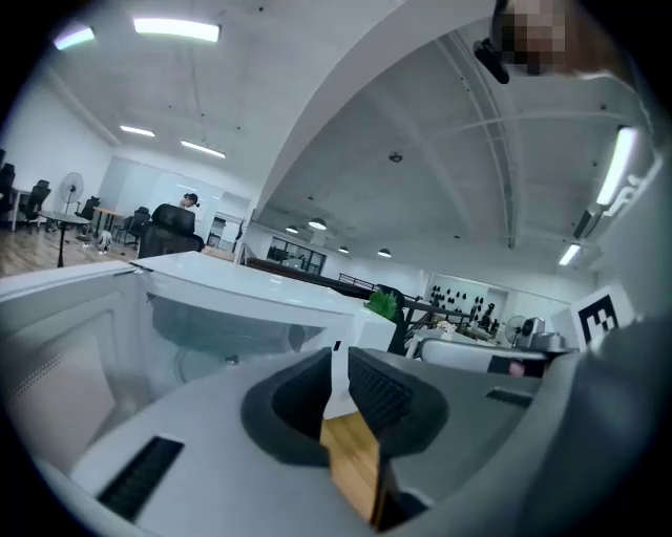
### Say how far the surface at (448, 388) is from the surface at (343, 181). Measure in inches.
Straight line: 135 in.

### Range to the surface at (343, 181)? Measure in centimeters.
The surface at (343, 181) sits about 296 cm away.

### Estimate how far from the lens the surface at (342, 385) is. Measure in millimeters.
The camera is 267 mm from the surface at (342, 385).

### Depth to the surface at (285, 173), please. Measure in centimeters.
Roughly 193 cm.

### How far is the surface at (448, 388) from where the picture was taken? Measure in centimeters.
The surface at (448, 388) sits about 5 cm away.

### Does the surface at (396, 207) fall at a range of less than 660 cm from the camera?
Yes.

